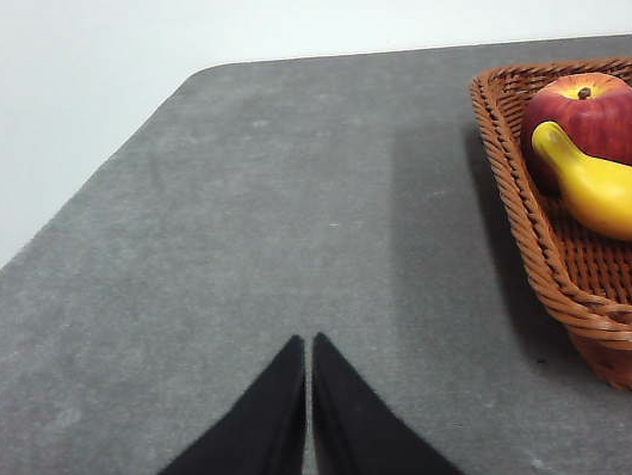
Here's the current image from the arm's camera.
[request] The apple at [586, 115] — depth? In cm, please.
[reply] 31.2 cm.
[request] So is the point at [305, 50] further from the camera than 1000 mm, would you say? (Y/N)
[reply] N.
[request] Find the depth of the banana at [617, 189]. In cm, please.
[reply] 27.8 cm.
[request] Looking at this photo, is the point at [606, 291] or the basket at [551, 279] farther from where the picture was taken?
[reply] The point at [606, 291].
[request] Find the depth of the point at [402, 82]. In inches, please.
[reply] 23.6 in.
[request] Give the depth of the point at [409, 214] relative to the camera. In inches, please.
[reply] 14.8 in.
